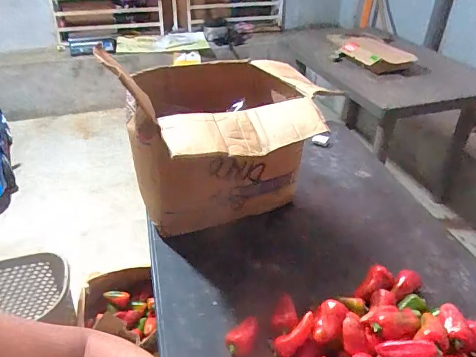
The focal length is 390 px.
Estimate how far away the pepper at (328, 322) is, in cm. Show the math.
Edge pixels: (336, 299), (321, 344)
True size ≈ 8.7 cm
Size in the image = √((336 - 321)² + (344 - 299)²) = 47 px
Depth = focal length × true size / size in the image = 390 × 8.7 / 47 = 72.2 cm
